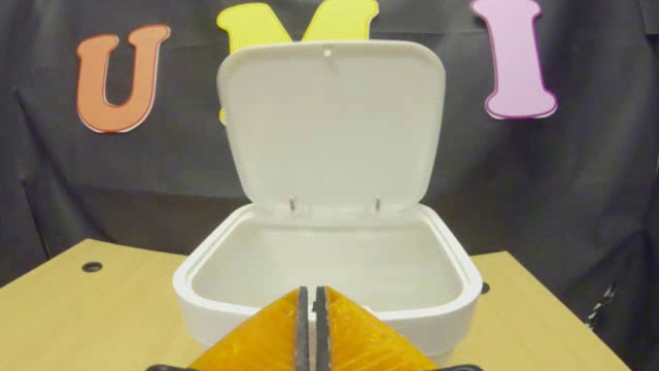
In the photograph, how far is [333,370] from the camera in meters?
0.090

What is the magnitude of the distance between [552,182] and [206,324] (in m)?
0.733

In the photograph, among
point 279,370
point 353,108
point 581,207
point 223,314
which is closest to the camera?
point 279,370

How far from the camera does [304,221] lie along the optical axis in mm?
327

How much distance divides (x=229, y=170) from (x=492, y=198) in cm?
57.0

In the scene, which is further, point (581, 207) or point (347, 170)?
point (581, 207)

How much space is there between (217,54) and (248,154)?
454 mm

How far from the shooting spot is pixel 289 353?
0.099 m

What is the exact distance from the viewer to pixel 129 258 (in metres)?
0.685

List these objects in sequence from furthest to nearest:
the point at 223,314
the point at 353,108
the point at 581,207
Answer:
the point at 581,207 → the point at 353,108 → the point at 223,314

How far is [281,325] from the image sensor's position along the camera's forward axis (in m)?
0.121

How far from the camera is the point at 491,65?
558 mm

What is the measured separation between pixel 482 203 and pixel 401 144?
0.451m

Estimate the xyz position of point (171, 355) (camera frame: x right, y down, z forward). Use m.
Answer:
(-0.236, 0.306, 0.405)

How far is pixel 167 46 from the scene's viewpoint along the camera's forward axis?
24.37 inches

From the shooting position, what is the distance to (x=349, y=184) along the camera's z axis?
1.047 feet

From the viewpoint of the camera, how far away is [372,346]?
4.10 inches

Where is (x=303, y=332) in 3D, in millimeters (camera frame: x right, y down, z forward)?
(-9, 64, 115)

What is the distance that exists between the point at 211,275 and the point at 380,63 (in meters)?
0.237

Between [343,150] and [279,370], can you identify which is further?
[343,150]

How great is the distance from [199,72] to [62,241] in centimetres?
74.6

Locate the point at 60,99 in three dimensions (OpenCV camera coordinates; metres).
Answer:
(-0.737, -0.241, 0.649)

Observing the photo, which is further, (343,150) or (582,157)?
(582,157)
